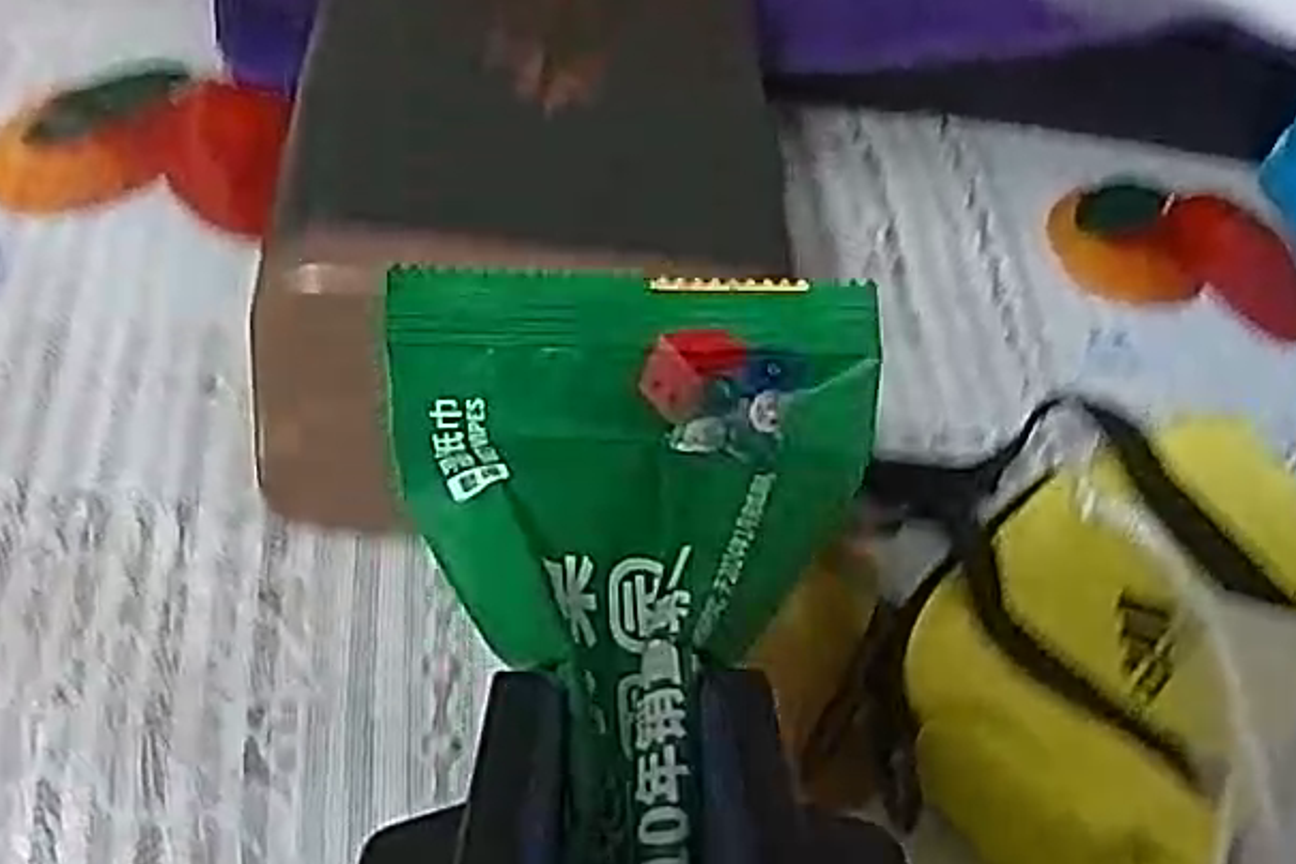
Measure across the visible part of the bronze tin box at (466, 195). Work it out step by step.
Actual size ≈ 7.8 cm
Opposite edges: (281, 158), (794, 262)
Size in the image = √((794 - 281)² + (262 - 158)²) = 523 px
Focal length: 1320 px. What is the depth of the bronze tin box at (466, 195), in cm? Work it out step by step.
Depth = focal length · actual size / size in the image = 1320 · 7.8 / 523 = 19.7 cm
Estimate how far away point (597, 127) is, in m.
0.20
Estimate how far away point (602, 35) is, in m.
0.22
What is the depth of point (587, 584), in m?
0.13
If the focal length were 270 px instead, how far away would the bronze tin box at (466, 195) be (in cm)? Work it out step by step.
Depth = focal length · actual size / size in the image = 270 · 7.8 / 523 = 4.0 cm
